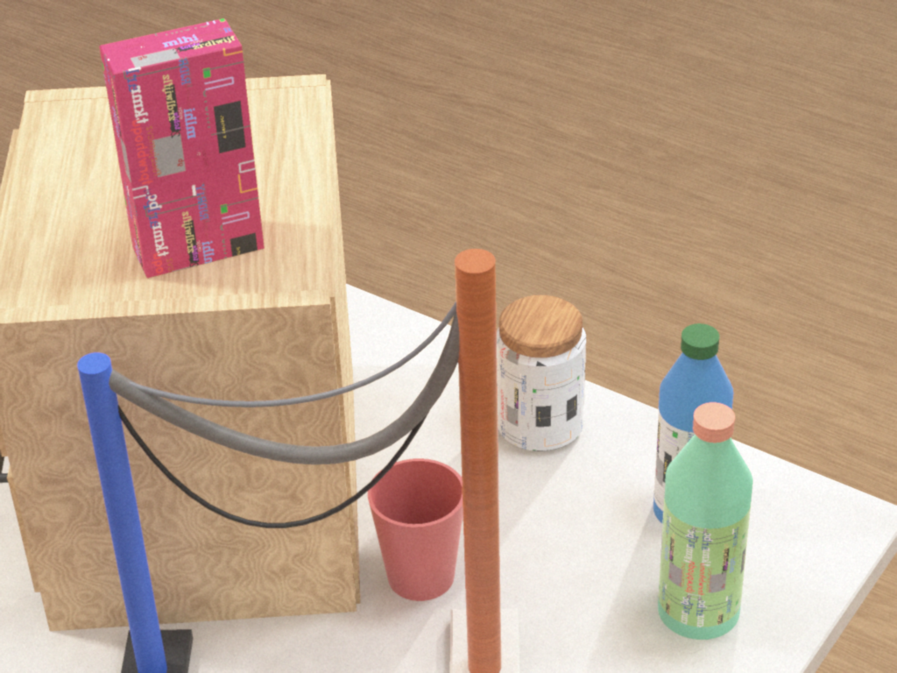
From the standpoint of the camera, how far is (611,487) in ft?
5.358

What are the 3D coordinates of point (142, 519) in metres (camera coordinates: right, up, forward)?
(-0.235, -0.140, 1.450)

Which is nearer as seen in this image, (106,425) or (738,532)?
(106,425)

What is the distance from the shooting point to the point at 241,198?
4.424 ft

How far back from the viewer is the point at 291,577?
4.920ft

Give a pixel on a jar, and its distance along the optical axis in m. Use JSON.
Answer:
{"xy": [540, 372], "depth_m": 1.606}

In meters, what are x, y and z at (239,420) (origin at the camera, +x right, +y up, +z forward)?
(-0.154, -0.062, 1.393)

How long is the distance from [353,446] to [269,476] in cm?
13.8

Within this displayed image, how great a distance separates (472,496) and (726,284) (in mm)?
1570

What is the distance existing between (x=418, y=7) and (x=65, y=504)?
7.278 ft

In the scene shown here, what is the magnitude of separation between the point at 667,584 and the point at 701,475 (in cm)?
12.1

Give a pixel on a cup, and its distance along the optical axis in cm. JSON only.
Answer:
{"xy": [418, 547], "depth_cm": 148.5}

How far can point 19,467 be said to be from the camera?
140.9 centimetres

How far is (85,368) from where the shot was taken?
126.7cm

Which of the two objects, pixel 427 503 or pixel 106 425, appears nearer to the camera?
pixel 106 425

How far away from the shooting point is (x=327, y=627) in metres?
1.517

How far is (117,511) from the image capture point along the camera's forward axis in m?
1.344

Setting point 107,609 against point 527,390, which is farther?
point 527,390

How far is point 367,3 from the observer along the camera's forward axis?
3.532 m
